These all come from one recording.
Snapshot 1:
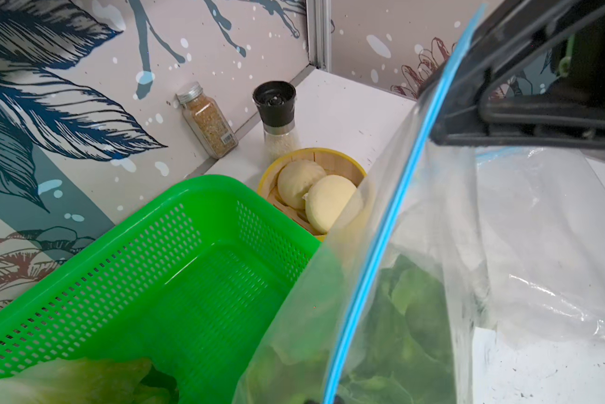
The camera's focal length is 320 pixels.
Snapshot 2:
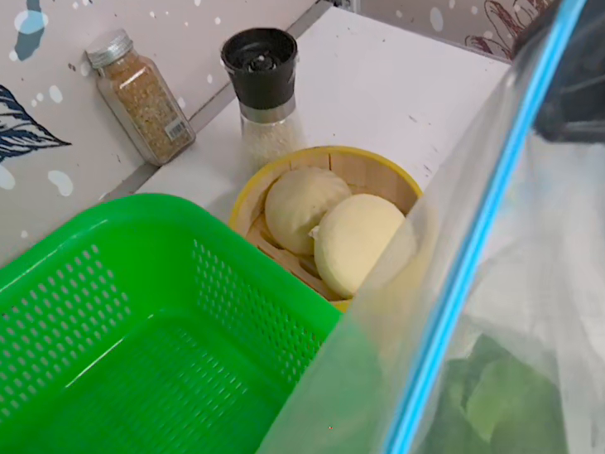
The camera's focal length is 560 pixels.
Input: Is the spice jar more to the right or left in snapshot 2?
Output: Left
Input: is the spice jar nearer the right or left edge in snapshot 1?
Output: Left
